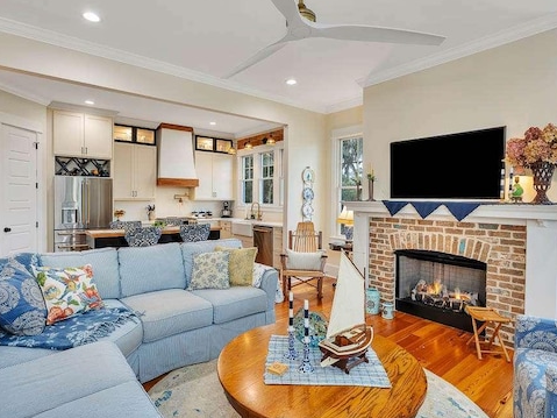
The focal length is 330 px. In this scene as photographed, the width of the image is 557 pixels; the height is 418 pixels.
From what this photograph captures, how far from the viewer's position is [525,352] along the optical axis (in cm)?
201

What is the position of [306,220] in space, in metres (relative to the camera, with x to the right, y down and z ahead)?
(0.46, 0.19, 5.49)

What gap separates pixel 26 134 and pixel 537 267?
638 centimetres

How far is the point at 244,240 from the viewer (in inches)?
265

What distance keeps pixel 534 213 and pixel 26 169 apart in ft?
20.3

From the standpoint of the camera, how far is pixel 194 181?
677 cm

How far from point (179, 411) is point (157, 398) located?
230 mm

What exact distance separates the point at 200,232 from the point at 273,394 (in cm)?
322

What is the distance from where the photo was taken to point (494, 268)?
3.18 meters

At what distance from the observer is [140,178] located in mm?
6415

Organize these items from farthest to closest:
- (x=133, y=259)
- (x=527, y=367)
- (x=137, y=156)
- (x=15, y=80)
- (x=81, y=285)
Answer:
(x=137, y=156)
(x=15, y=80)
(x=133, y=259)
(x=81, y=285)
(x=527, y=367)

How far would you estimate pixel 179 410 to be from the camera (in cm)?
207

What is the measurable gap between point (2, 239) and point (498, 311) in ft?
19.4

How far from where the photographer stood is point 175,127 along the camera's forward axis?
6616 mm

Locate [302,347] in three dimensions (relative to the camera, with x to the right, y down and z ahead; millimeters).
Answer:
(141, 809, 1932)

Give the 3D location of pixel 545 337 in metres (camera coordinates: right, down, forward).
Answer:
(1.61, 0.77, 2.00)

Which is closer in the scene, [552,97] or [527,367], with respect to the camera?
[527,367]

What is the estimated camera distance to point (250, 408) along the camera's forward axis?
145cm

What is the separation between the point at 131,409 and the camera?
1339mm

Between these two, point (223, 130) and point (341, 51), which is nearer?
point (341, 51)

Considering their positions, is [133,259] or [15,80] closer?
[133,259]

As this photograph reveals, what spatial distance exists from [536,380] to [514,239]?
5.62 feet

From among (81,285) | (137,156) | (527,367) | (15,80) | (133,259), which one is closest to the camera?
(527,367)
